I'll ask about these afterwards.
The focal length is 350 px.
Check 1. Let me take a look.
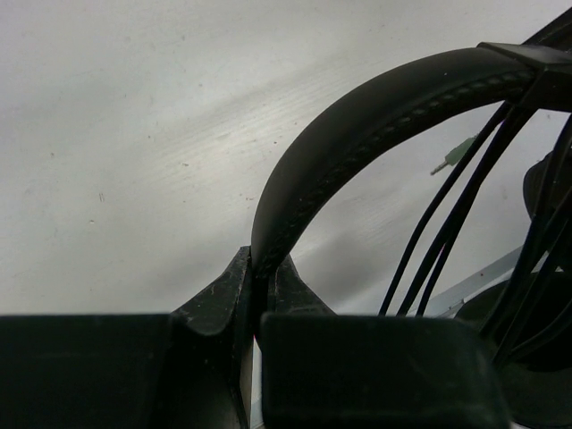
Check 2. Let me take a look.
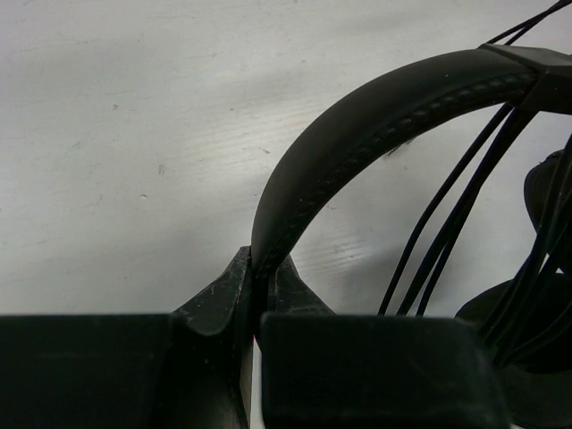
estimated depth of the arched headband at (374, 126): 3.3 inches
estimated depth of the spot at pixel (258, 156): 9.0 inches
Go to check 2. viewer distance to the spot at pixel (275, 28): 8.9 inches
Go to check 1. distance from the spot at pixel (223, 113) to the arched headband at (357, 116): 8.2 inches
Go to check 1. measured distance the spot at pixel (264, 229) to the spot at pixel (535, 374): 6.0 inches
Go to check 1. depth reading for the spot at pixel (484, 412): 1.2 inches
